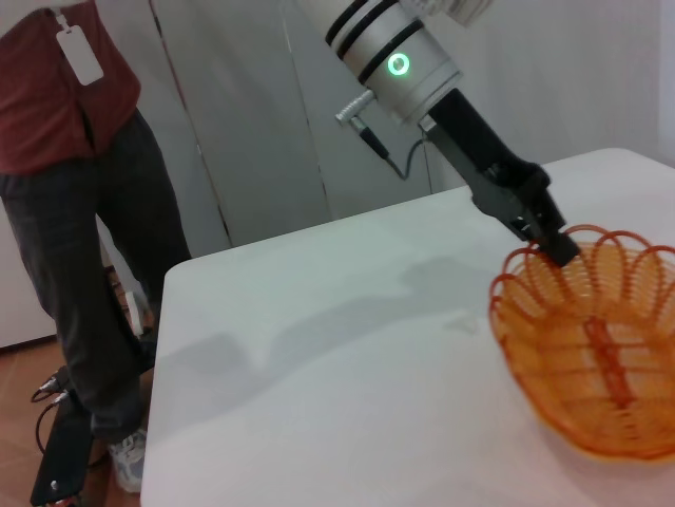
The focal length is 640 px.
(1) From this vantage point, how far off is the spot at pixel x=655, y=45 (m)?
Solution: 0.800 m
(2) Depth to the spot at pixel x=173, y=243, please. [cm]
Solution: 154.0 cm
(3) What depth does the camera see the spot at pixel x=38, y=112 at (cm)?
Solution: 114.1 cm
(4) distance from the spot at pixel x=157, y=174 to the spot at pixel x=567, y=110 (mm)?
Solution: 875 mm
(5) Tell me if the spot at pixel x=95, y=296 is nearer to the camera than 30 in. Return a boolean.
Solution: false
